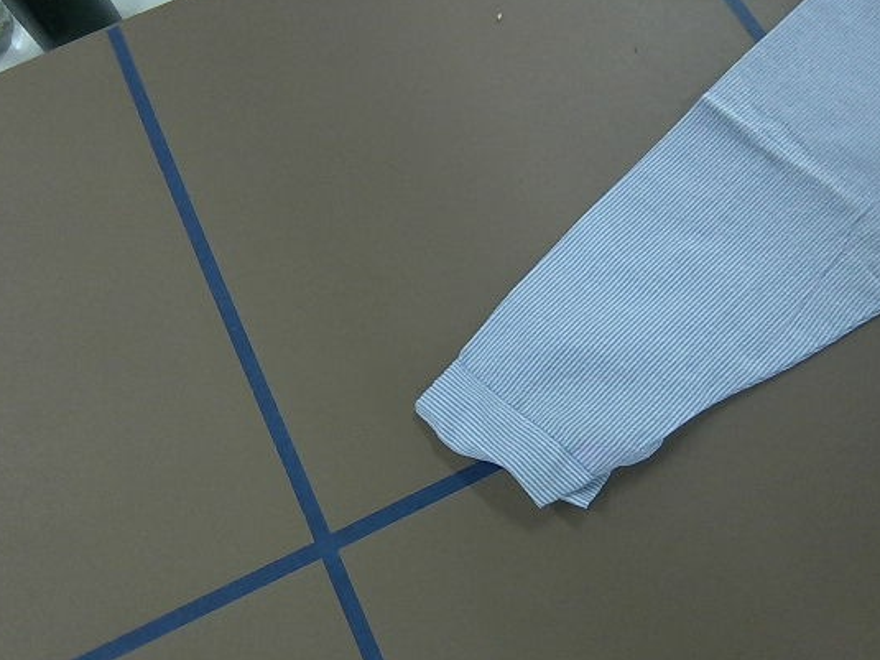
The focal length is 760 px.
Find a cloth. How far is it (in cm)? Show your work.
Pixel: (810, 193)
Edges: (659, 143), (838, 337)
Span in pixels = sqrt((838 - 659)^2 + (337 - 143)^2) = 264 px
Physical span: about 16.5 cm
Depth = focal length * physical span / span in pixels = 760 * 16.5 / 264 = 47.5 cm
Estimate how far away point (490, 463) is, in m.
0.448
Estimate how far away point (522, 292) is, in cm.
47.4
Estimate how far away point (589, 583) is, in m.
0.427
